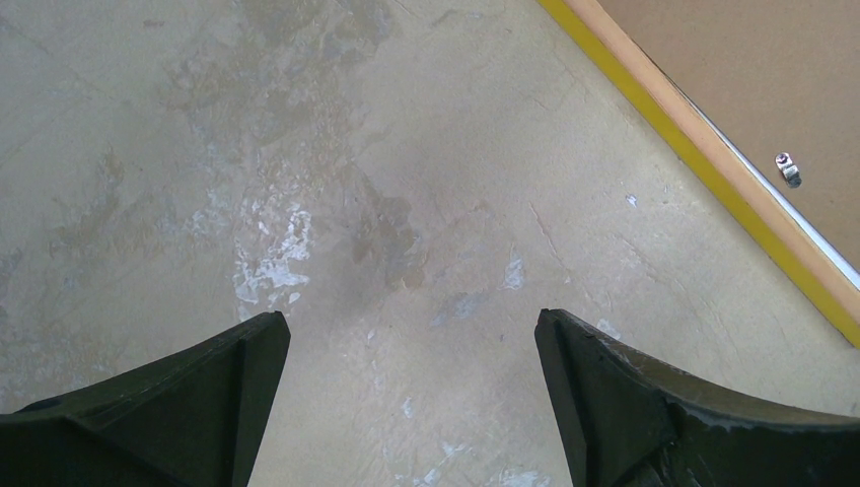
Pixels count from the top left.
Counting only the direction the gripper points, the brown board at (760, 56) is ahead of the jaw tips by 18.2 cm.
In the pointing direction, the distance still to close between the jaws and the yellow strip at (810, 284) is 8.5 cm.
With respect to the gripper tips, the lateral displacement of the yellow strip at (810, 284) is 24.5 cm right.
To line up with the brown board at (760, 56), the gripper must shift right.
